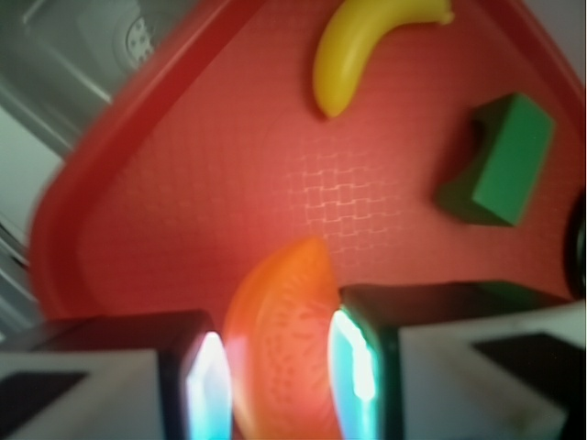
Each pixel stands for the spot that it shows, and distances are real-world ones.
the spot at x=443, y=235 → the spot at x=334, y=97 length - 0.10m
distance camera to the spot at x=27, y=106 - 0.14m
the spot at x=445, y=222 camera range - 0.17m
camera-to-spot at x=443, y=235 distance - 0.17m
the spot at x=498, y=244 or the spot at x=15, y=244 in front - The spot at x=15, y=244
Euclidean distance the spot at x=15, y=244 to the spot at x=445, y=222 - 0.23m
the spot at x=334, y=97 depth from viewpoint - 0.14m
